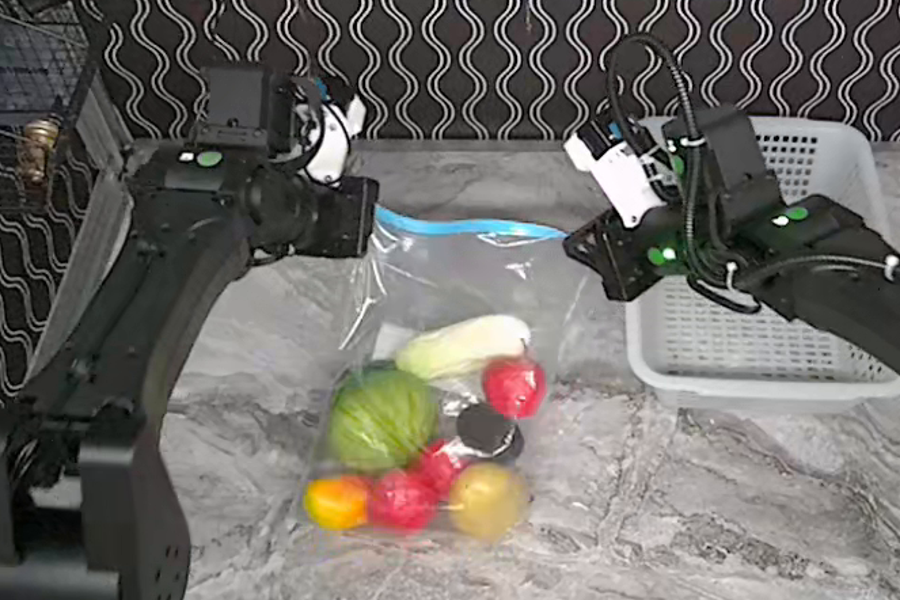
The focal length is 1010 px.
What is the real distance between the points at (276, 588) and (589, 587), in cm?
27.6
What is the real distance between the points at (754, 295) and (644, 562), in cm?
33.7
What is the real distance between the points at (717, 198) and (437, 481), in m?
0.356
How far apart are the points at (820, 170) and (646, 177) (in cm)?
40.9
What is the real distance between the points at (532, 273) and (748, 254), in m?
0.263
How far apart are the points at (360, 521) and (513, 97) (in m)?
0.559
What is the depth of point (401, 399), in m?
0.897
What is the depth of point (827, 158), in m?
1.120
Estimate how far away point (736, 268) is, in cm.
68.9
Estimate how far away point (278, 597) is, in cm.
89.0
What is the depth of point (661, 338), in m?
1.054
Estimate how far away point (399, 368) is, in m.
0.943
